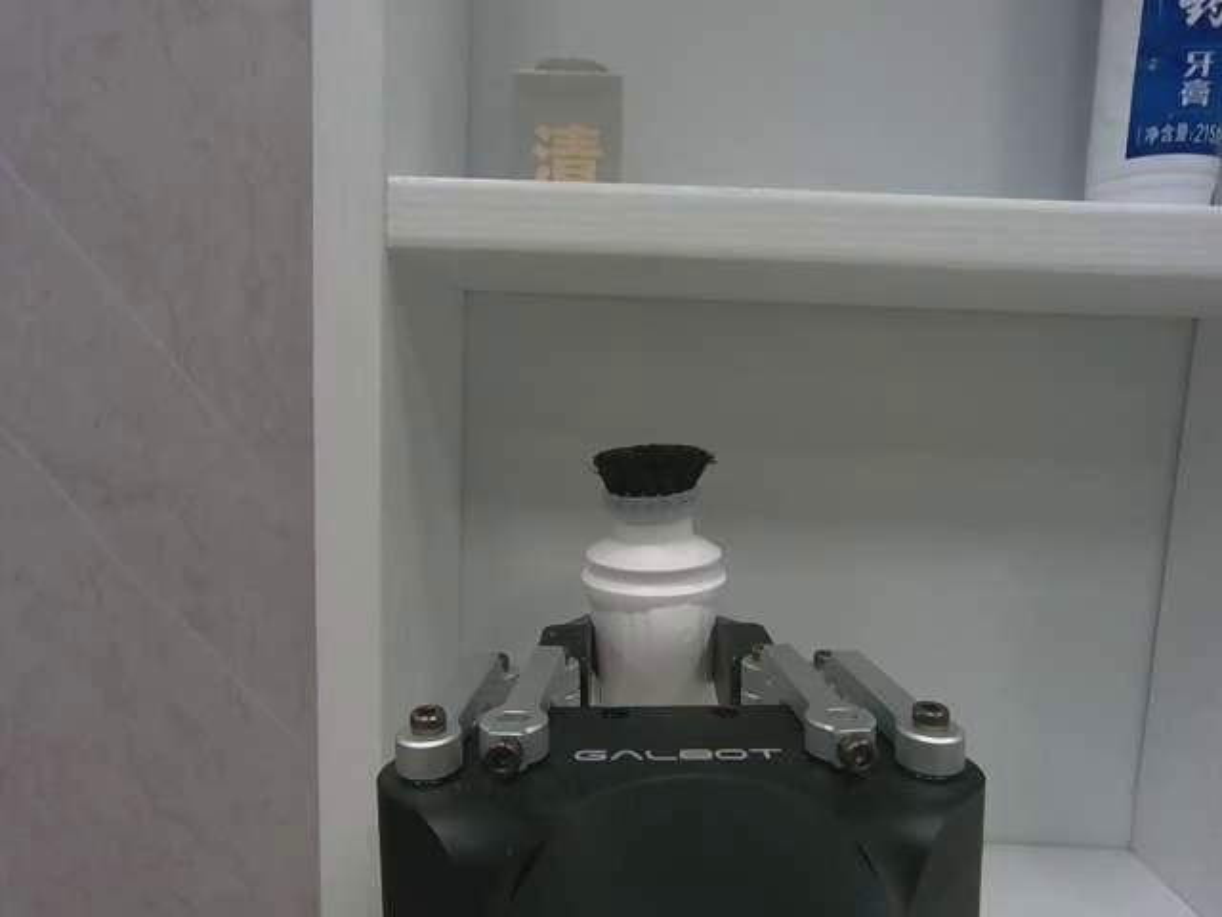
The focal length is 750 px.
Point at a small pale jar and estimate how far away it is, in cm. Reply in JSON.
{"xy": [568, 127], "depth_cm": 21.4}
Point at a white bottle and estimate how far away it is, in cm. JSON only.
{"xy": [653, 595], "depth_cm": 20.9}
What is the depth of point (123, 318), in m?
0.289
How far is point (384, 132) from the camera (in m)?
0.181
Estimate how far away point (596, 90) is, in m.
0.214
